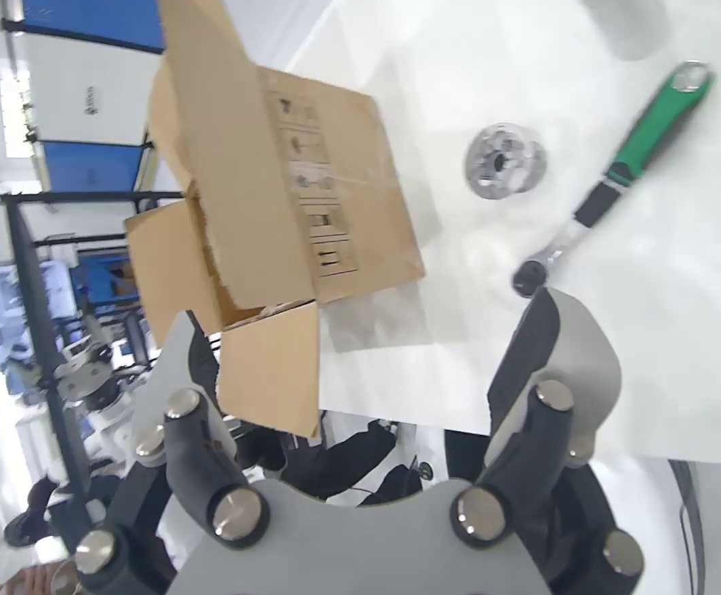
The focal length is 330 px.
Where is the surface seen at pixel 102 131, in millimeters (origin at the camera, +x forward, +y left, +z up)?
(2868, 2360, 1487)

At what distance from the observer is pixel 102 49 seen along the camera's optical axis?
213.6 centimetres

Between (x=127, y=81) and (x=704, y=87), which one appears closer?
(x=704, y=87)

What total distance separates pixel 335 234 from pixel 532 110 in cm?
21.7

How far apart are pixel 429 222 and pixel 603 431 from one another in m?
0.27

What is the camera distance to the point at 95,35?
2.00 meters

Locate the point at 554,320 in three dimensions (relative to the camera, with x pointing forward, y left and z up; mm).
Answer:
(85, -52, -7)

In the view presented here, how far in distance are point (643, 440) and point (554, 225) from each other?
200 millimetres

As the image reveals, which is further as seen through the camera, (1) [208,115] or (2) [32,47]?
(2) [32,47]

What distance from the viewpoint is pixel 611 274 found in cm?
25.7

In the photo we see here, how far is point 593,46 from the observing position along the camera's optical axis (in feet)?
0.74

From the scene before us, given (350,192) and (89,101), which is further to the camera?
(89,101)

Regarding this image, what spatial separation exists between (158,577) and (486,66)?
390 mm

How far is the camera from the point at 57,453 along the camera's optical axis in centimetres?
76.1

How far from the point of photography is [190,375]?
91mm

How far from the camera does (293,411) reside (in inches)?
12.54

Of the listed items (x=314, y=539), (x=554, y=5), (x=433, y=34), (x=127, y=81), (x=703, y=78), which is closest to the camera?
(x=314, y=539)

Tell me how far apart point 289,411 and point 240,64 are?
1.002 ft

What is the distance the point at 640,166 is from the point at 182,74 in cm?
31.7

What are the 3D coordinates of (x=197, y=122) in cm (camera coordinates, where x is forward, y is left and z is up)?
(20.0, 10.4, 10.8)

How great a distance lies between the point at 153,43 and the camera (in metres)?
2.20

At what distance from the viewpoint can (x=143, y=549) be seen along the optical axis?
7.0 cm

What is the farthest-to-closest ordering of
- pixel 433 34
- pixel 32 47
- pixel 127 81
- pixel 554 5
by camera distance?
pixel 127 81 > pixel 32 47 > pixel 433 34 > pixel 554 5
